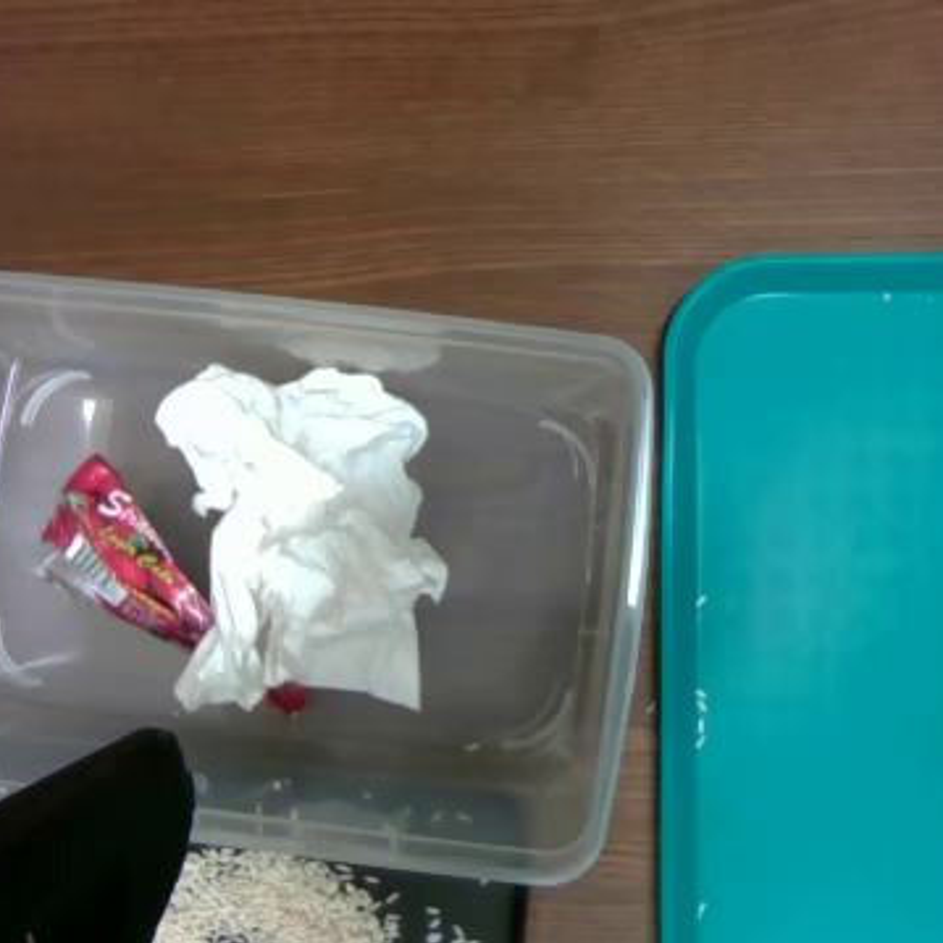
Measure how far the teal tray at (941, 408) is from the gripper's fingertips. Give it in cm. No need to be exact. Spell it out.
Thirty-four centimetres.
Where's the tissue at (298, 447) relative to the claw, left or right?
Left.
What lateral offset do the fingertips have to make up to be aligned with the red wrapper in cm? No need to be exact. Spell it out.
Left twenty centimetres.
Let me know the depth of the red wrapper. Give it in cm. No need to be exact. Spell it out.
Thirty-five centimetres.
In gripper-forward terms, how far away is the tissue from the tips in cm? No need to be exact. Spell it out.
Twenty-five centimetres.
